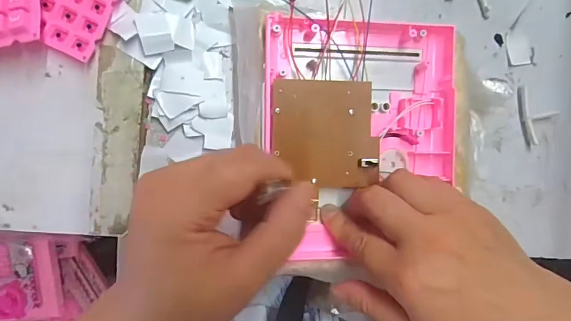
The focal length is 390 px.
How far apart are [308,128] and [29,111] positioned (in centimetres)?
19.3

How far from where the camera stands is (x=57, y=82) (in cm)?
27.9

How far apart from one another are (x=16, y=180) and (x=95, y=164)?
53 mm

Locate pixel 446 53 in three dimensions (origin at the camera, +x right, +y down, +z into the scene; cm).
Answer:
(11.6, -7.6, 26.7)

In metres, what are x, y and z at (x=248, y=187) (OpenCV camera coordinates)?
(-0.016, 0.012, 0.174)

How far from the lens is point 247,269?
0.176 metres

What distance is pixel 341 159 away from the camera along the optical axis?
264 mm

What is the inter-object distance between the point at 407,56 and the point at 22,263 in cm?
60.5

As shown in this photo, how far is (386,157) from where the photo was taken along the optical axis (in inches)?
10.93

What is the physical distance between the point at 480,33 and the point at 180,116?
250 mm

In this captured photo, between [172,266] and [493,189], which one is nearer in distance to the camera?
[172,266]

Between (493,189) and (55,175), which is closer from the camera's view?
(55,175)

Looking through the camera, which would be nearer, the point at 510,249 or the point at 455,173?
the point at 510,249

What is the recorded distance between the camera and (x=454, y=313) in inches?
7.68

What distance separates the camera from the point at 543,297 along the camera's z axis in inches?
7.59

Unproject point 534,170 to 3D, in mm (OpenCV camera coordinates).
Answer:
(213, 9, 315)

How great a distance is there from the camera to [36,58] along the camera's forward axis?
0.279 m

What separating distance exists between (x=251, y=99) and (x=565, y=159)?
0.892ft

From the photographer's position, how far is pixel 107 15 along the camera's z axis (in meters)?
0.270

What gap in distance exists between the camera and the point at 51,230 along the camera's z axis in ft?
0.934

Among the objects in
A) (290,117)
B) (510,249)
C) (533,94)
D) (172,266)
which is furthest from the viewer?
(533,94)

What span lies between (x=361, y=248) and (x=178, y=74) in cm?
17.7

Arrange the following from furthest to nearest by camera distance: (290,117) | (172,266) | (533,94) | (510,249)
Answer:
(533,94) > (290,117) > (510,249) > (172,266)
